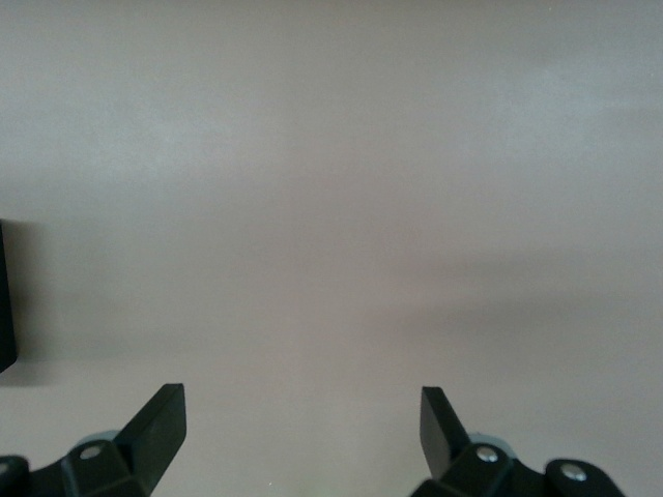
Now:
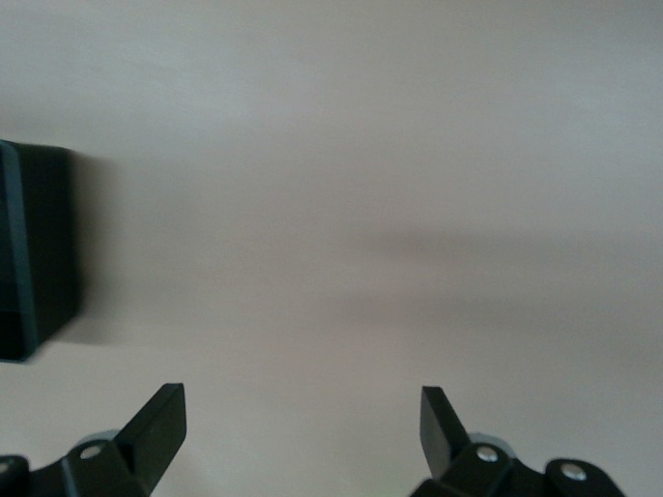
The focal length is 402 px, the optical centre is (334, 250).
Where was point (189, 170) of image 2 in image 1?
[96, 223]
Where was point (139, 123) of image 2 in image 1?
[51, 190]
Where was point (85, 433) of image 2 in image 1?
hidden
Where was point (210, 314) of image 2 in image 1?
[129, 344]
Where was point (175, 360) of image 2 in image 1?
[104, 390]
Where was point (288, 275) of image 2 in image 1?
[191, 302]
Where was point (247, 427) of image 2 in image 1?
hidden
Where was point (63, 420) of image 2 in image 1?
hidden
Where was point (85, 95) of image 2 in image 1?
[4, 173]
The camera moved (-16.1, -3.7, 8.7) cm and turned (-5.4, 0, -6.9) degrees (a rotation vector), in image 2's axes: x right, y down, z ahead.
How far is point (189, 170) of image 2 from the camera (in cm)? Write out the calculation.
Match in image 1: (96, 223)
Lens distortion: small
Corrected for the turn = (96, 223) rotated by (5.4, 0, 6.9) degrees = (100, 156)
Parallax in x = 100 - 189 = -89 px
Pixels from centre = 100 - 334 = -234 px
Depth = (focal length × move right - pixels from centre × move ahead) / parallax = (402 × (-16.1) - (-234) × 8.7) / (-89) = (-6472.2 - (-2035.8)) / (-89) = -4436.4 / (-89) = 49.8 cm
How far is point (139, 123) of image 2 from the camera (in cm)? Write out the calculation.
Match in image 1: (51, 190)
Lens distortion: small
Corrected for the turn = (51, 190) rotated by (5.4, 0, 6.9) degrees = (56, 116)
Parallax in x = 56 - 139 = -83 px
Pixels from centre = 56 - 334 = -278 px
Depth = (focal length × move right - pixels from centre × move ahead) / parallax = (402 × (-16.1) - (-278) × 8.7) / (-83) = (-6472.2 - (-2418.6)) / (-83) = -4053.6 / (-83) = 48.8 cm
